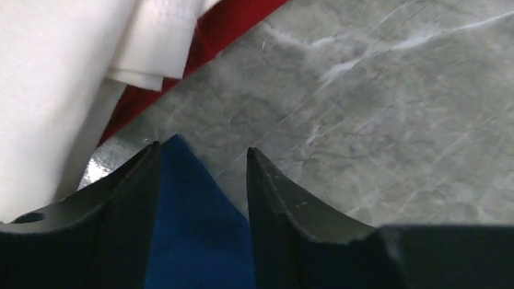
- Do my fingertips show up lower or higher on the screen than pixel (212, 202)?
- Higher.
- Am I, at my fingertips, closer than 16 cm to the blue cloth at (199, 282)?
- Yes.
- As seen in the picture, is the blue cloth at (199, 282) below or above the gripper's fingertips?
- Below.
